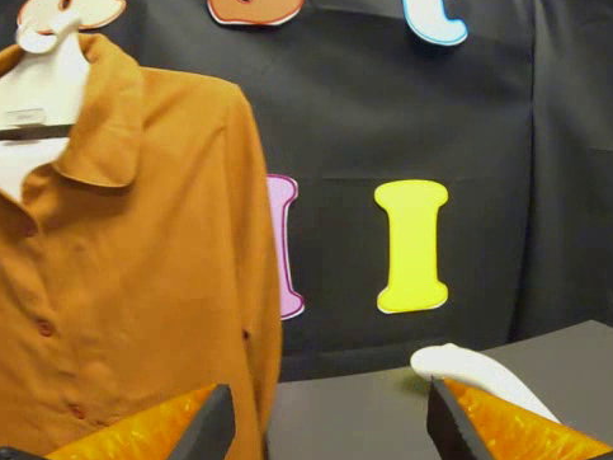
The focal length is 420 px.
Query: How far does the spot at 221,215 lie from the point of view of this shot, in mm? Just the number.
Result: 337
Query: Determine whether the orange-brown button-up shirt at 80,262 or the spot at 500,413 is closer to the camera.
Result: spot at 500,413
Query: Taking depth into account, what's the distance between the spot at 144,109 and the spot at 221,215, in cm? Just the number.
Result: 12.3
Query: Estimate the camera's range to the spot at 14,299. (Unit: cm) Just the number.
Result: 28.3
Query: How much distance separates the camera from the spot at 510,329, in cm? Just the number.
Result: 102.2
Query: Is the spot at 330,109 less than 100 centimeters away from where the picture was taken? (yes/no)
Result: Yes
